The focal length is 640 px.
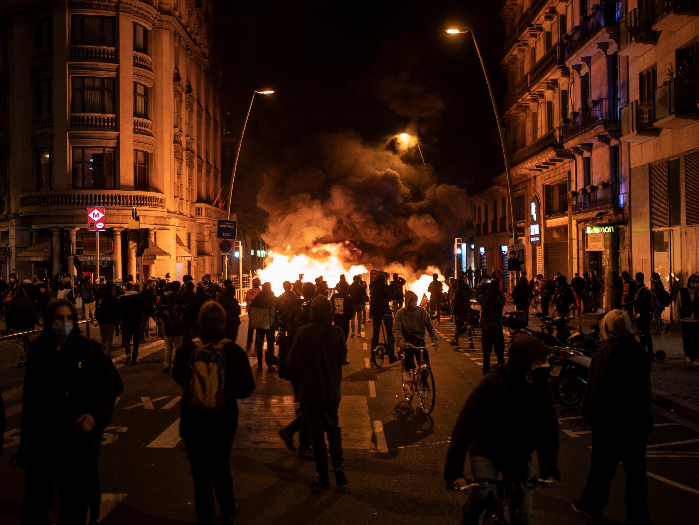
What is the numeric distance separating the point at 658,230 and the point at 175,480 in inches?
760

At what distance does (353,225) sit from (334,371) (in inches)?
1039

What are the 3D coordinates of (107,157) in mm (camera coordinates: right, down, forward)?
(-11921, -5188, 31222)

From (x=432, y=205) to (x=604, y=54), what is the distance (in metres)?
12.0

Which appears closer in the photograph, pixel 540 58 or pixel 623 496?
pixel 623 496

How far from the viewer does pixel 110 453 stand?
6.85 meters

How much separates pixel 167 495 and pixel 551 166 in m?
31.4

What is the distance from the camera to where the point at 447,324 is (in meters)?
22.9

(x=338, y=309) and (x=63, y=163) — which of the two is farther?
(x=63, y=163)

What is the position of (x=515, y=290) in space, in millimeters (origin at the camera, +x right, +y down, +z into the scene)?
(5175, 861, 19900)

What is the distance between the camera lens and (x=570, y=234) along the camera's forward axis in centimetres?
2988

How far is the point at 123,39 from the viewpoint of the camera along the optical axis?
102 feet

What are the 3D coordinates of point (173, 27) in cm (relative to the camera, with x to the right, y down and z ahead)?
(-978, -1304, 3521)

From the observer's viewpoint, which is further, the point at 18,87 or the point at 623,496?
the point at 18,87

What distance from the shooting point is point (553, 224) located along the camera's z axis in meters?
33.1

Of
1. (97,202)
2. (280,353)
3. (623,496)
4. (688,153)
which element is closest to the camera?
(623,496)

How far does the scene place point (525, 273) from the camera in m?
24.3

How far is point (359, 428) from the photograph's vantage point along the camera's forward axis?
8.02 meters

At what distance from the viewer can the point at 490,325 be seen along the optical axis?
37.0 ft

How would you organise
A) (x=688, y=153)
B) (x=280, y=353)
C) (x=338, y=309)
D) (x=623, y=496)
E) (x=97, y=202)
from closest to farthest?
1. (x=623, y=496)
2. (x=280, y=353)
3. (x=338, y=309)
4. (x=688, y=153)
5. (x=97, y=202)

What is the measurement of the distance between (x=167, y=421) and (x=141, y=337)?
8.99m

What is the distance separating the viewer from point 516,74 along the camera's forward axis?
40082mm

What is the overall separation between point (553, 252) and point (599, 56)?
1053cm
